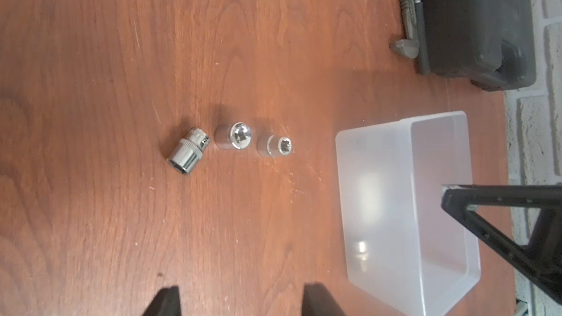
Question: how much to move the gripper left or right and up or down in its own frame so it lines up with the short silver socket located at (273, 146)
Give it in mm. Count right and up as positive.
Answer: [21, -27]

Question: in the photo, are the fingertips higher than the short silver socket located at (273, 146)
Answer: no

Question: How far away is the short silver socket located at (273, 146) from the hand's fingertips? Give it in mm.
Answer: 131

